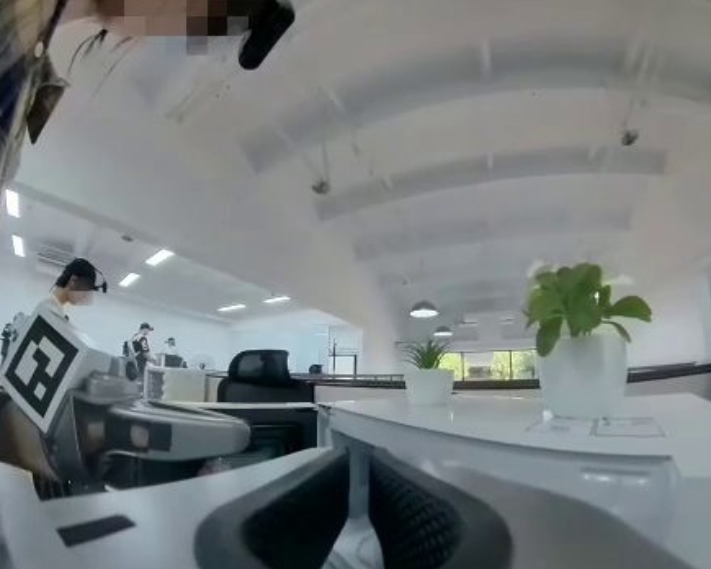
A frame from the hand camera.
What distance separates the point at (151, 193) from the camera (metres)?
2.0 m
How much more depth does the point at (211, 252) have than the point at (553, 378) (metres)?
2.5 m
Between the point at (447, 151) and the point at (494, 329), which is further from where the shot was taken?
the point at (494, 329)
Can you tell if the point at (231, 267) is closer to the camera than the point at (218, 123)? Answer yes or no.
no
